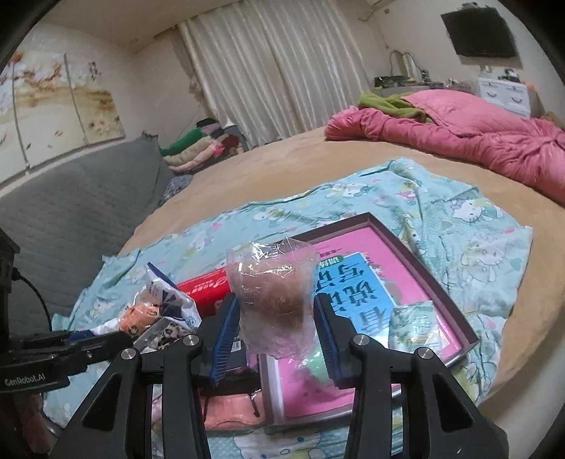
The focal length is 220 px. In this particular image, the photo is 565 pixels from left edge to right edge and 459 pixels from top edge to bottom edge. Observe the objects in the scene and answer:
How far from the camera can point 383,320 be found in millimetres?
231

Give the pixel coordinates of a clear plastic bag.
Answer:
(272, 304)

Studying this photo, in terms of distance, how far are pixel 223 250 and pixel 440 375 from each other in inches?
20.08

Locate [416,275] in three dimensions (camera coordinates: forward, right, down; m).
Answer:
(0.257, 0.190, 0.047)

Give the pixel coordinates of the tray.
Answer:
[470, 339]

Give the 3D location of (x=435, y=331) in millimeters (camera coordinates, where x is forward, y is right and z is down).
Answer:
(168, 162, 92)

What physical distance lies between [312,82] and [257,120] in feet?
3.005

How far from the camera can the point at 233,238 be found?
0.553 metres

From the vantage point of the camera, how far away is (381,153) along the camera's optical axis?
0.713 m

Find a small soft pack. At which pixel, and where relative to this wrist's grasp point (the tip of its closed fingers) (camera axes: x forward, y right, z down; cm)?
[417, 327], offset (5.1, 14.2, 5.2)

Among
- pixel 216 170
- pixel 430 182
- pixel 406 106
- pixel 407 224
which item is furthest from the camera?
pixel 216 170

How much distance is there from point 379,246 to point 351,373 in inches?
12.22

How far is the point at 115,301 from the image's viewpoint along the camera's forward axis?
48.6 centimetres

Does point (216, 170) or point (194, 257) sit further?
point (216, 170)

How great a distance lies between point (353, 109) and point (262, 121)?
1.820 m

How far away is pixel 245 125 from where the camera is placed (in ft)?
8.235

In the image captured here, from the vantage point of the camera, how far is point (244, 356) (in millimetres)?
196

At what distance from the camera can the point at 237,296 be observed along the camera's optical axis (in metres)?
0.115

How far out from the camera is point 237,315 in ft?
0.362

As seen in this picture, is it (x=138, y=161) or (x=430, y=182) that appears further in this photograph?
(x=138, y=161)
